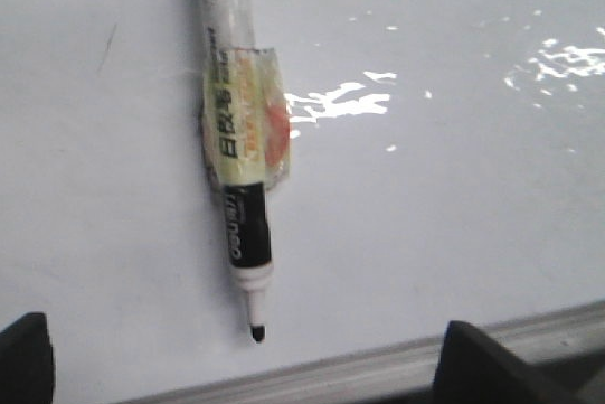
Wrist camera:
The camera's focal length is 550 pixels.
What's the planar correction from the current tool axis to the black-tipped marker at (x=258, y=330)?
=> Right by 0.005 metres, down by 0.038 metres
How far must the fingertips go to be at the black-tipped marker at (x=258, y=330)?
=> Around 0.075 metres
